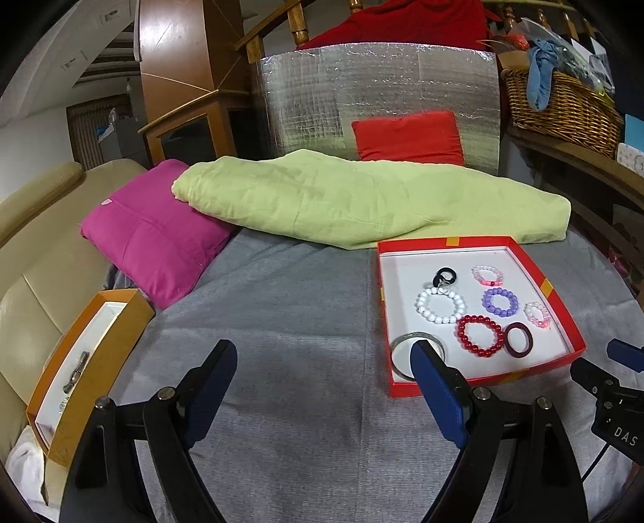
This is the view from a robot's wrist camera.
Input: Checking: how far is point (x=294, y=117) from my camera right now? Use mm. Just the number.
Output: 865
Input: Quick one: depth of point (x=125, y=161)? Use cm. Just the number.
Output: 70.2
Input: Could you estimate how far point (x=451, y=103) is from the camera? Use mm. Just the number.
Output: 691
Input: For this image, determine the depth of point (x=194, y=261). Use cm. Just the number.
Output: 45.0
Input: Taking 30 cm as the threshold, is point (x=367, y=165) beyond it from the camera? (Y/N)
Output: Y
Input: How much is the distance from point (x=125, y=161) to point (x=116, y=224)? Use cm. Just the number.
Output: 59.8
